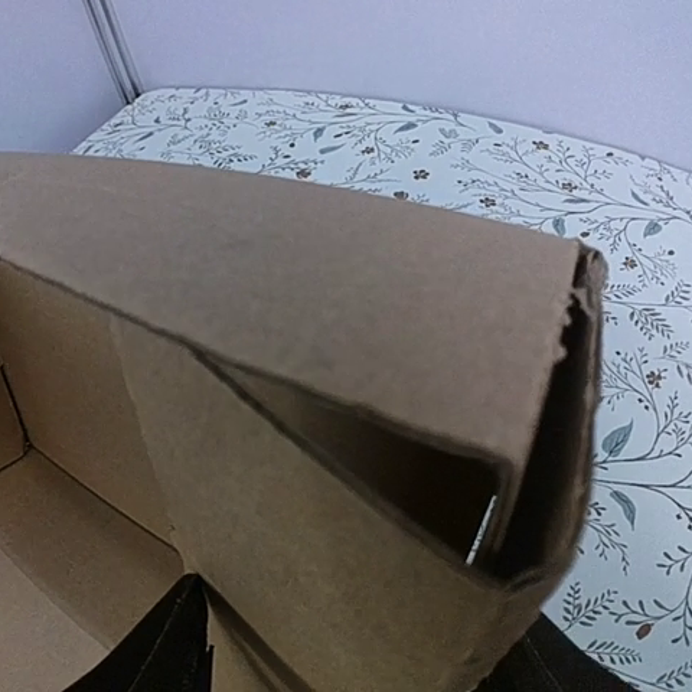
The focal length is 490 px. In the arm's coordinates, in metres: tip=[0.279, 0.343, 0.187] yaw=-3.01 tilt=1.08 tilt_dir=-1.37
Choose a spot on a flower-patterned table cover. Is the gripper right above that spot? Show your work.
Flower-patterned table cover: pixel (675, 597)
Spot straight below the gripper: (384, 634)
Error right in the picture ≈ 0.174 m
Error up in the picture ≈ -0.008 m (measured parallel to the ground, though from here the point appears above the landing spot)
Picture right, in the arm's axes = (cos(yaw), sin(yaw)) = (cos(-3.01), sin(-3.01)) = (-0.991, -0.131)
Picture up, in the arm's axes = (-sin(yaw), cos(yaw)) = (0.131, -0.991)
Move = error right × picture right + error up × picture up = 0.174 × (-0.991, -0.131) + (-0.008) × (0.131, -0.991) = (-0.173, -0.015) m
Target = tip + move = (0.279, 0.343) + (-0.173, -0.015) = (0.106, 0.328) m
Distance to move = √((-0.173)² + (-0.015)²) = 0.174 m
Lined up (within 0.02 m)? 0.174 ≥ 0.02, so no
